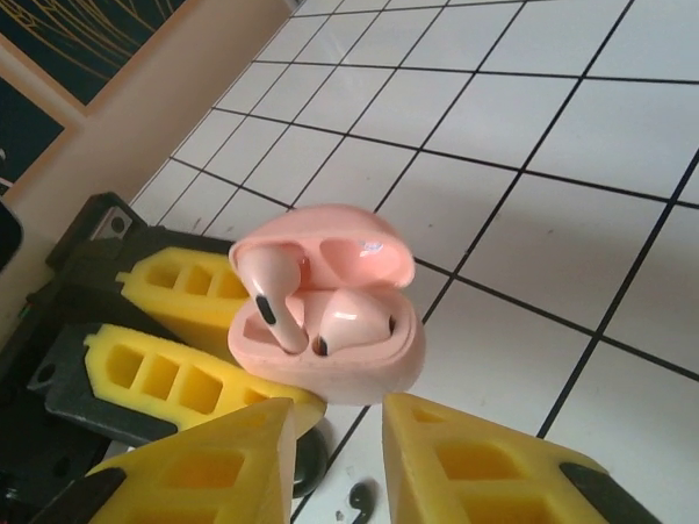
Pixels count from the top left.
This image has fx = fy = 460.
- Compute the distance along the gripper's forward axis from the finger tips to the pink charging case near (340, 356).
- 0.012 m.
